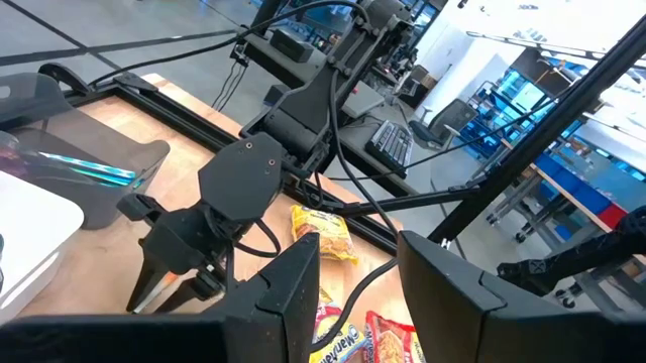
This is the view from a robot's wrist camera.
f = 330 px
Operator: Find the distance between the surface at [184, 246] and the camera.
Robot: The surface at [184, 246] is at a depth of 27.5 cm.
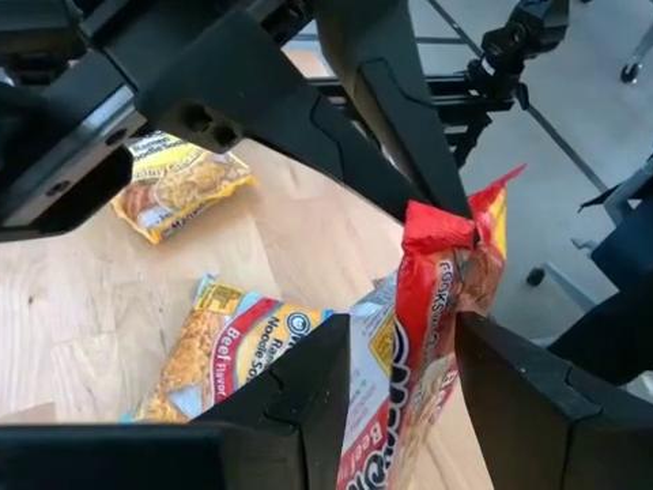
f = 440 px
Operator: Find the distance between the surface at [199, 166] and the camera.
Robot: The surface at [199, 166] is at a depth of 45.3 cm.
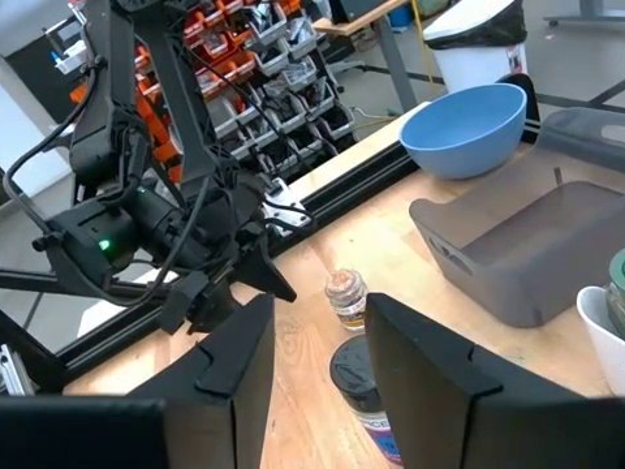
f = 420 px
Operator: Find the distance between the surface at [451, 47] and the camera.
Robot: The surface at [451, 47] is at a depth of 189.0 cm.
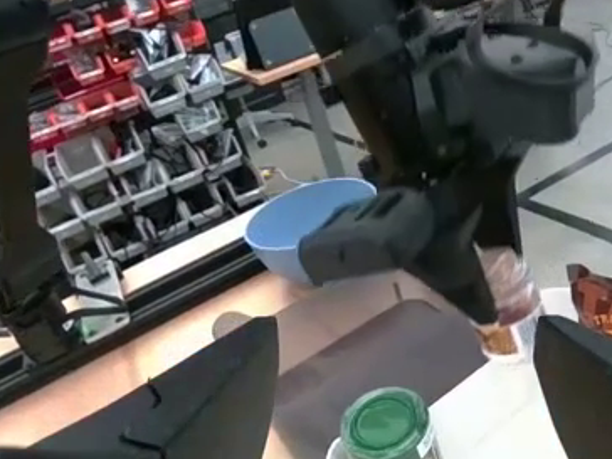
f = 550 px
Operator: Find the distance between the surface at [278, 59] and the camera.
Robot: The surface at [278, 59] is at a depth of 217.6 cm.
